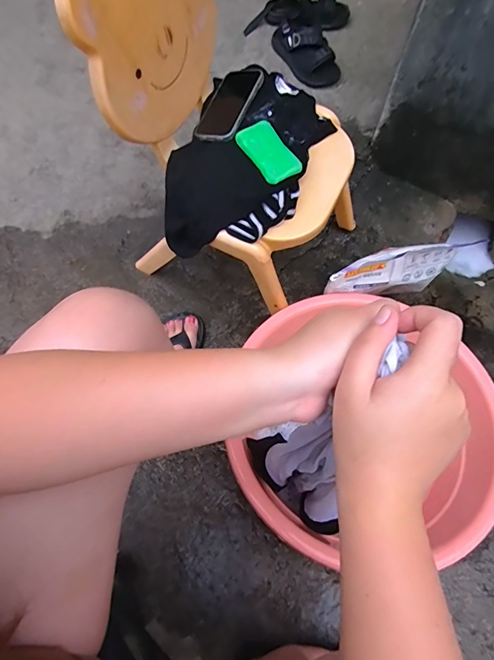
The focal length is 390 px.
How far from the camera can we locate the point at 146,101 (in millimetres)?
536

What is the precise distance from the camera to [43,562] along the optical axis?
0.32 meters

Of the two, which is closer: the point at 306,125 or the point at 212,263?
the point at 306,125

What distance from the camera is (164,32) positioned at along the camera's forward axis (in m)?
0.51

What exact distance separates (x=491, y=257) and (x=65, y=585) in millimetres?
1165

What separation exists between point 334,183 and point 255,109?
6.64 inches

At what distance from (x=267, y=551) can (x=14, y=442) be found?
565 mm

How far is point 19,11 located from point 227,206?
0.97 m

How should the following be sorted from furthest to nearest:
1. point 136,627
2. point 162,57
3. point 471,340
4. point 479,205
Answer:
point 479,205 → point 471,340 → point 136,627 → point 162,57

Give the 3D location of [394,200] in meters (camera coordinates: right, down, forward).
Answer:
(0.363, -0.320, 0.963)

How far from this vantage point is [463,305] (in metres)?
0.91

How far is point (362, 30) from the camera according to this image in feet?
3.33

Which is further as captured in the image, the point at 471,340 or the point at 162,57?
the point at 471,340

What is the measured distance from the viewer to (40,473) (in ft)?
0.81

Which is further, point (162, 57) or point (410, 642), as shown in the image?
point (162, 57)

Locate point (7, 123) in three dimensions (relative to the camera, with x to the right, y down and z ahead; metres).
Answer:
(-0.610, -0.526, 0.994)

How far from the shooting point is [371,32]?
1010 mm

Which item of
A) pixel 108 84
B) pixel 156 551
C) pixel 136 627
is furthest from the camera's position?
pixel 156 551

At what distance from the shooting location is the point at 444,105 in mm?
800

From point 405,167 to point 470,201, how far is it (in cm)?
18.6

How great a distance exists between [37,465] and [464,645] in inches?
27.40

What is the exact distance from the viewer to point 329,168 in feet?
2.06

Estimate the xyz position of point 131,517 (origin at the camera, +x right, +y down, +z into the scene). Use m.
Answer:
(-0.201, 0.324, 0.676)
